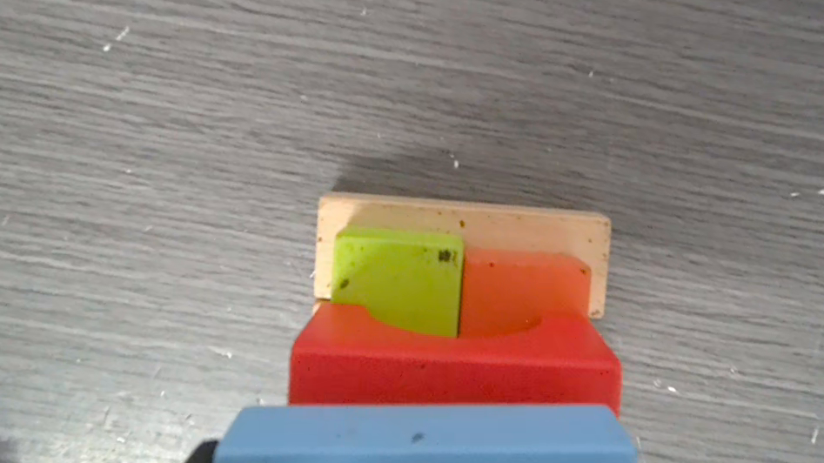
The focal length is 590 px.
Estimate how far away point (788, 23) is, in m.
0.160
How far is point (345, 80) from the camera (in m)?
0.161
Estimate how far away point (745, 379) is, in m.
0.165
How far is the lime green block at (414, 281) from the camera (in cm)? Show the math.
True size ~ 3.0 cm
Opposite edges: (332, 275), (461, 285)
Apparent size = sqrt((461 - 332)**2 + (285 - 275)**2) = 129 px
Depth = focal length * true size / apparent size = 590 * 3.0 / 129 = 13.7 cm
